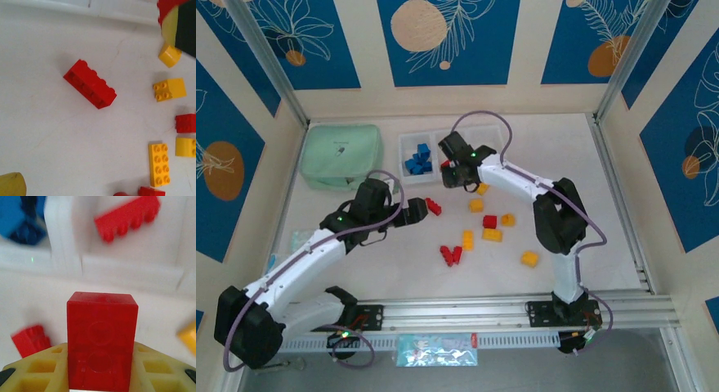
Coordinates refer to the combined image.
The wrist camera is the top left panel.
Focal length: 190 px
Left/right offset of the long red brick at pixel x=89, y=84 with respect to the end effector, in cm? left: 3.2
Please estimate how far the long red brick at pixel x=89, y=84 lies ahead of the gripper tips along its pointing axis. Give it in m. 0.140
